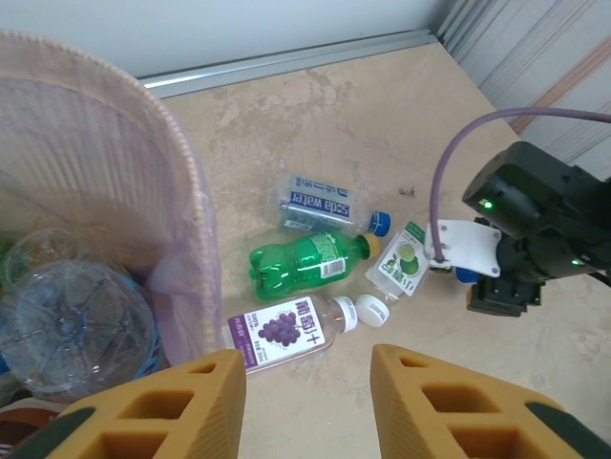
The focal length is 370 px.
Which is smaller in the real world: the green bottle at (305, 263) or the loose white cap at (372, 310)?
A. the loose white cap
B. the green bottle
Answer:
A. the loose white cap
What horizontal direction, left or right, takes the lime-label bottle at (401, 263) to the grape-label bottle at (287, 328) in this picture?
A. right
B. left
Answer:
B. left
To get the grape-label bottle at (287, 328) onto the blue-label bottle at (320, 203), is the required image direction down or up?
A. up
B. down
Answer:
A. up
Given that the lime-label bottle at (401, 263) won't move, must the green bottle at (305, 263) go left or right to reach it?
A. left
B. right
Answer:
B. right
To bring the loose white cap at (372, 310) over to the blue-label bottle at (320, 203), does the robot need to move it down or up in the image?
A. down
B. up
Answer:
B. up
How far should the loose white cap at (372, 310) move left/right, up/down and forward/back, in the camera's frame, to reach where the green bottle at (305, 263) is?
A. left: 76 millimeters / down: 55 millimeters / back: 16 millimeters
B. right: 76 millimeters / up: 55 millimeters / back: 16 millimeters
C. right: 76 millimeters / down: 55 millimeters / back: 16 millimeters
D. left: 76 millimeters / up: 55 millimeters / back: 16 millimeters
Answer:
D. left: 76 millimeters / up: 55 millimeters / back: 16 millimeters
